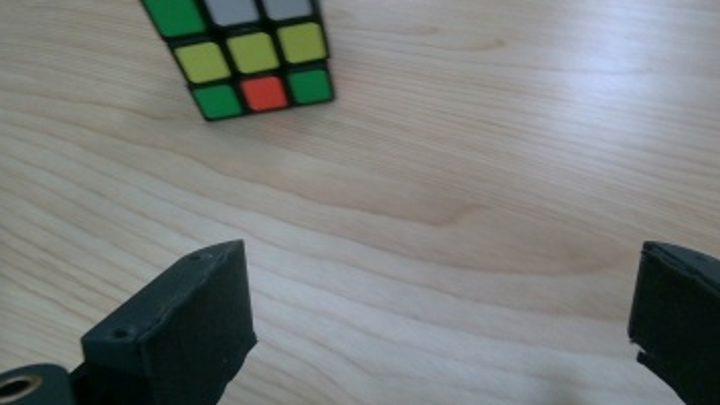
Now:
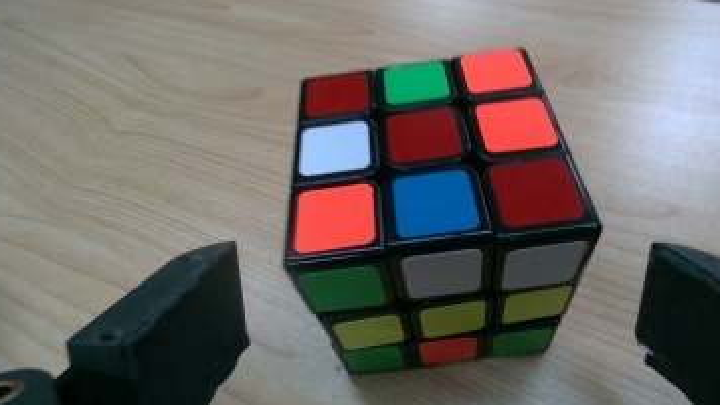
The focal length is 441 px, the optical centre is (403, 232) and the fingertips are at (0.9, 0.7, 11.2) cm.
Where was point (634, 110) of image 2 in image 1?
out of view
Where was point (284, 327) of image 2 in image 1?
[160, 97]
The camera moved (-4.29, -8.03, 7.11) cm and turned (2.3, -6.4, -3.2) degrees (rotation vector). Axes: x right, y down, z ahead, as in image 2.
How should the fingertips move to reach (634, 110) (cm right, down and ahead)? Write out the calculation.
Match in image 1: out of view, so can't triangulate
Estimated depth ≈ 17.0 cm
Right of the camera = (x − centre x) × depth / focal length = (634 − 403) × 17.0 / 441 = 8.9 cm
Down from the camera = (y − centre y) × depth / focal length = (110 − 232) × 17.0 / 441 = -4.7 cm
From the fingertips = (right, down, depth) − fingertips = (8.9, -4.7, 17.0) − (0.9, 0.7, 11.2) = (8.0, -5.4, 5.8) cm
Between the fingers? no
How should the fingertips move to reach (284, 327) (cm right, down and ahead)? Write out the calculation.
Match in image 1: (160, 97)
Lens distortion: small
Without the rotation = (160, 97) rotated by (-2.3, 6.4, 3.2) degrees = (230, 111)
Shift in y = 111 − 327 = -216 px
Pixels from centre = 111 − 232 = -121 px
Depth = (focal length × move down − pixels from centre × move ahead) / shift = (441 × (-8.03) − (-121) × 7.11) / (-216) = (-3541.23 − (-860.31)) / (-216) = -2680.92 / (-216) = 12.4 cm
Right of the camera = (x − centre x) × depth / focal length = (284 − 403) × 12.4 / 441 = -3.3 cm
Down from the camera = (y − centre y) × depth / focal length = (327 − 232) × 12.4 / 441 = 2.7 cm
From the fingertips = (right, down, depth) − fingertips = (-3.3, 2.7, 12.4) − (0.9, 0.7, 11.2) = (-4.2, 2.0, 1.2) cm
Between the fingers? no
